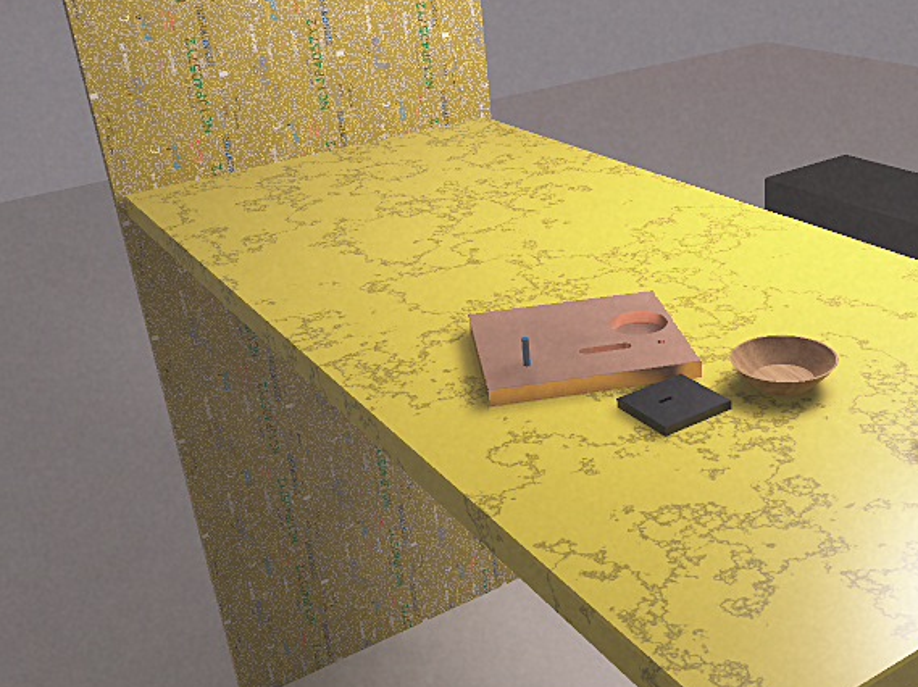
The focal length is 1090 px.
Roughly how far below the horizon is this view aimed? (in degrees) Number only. 25
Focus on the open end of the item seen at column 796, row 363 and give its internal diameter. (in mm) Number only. 82
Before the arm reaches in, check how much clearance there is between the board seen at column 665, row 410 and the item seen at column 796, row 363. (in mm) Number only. 24
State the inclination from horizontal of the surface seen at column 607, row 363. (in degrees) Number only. 0
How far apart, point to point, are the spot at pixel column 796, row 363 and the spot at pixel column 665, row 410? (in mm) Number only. 136
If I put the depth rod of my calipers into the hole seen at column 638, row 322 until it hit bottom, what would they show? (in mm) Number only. 11
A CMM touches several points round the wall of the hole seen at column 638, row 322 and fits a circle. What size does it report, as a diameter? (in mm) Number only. 52
